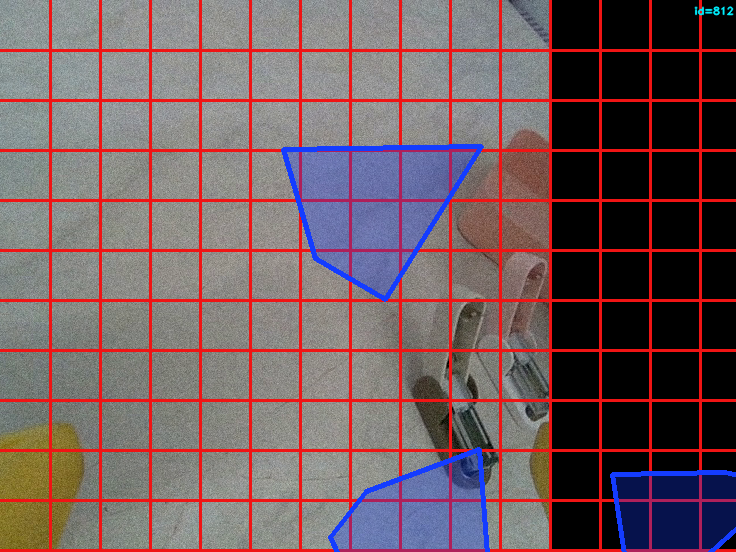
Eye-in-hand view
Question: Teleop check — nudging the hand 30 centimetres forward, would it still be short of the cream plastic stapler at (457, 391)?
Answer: No

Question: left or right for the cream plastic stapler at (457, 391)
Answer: Right

